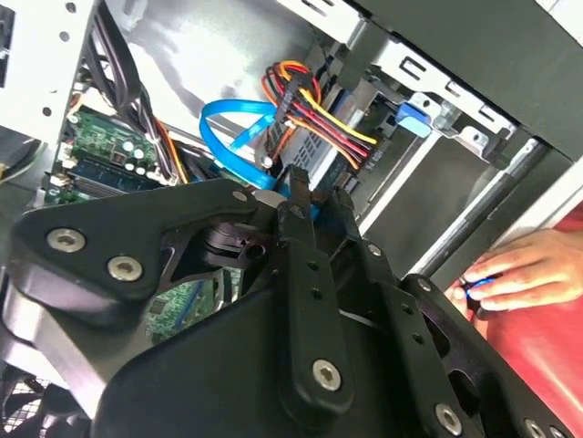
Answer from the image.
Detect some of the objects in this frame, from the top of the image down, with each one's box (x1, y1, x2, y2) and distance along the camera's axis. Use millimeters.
1. black cable bundle: [86, 1, 180, 181], 188 mm
2. blue flat cable: [199, 99, 276, 190], 161 mm
3. green circuit board: [69, 111, 157, 166], 291 mm
4. blue flat cable: [229, 115, 275, 151], 257 mm
5. green circuit board: [45, 188, 91, 206], 315 mm
6. green circuit board: [147, 280, 216, 344], 406 mm

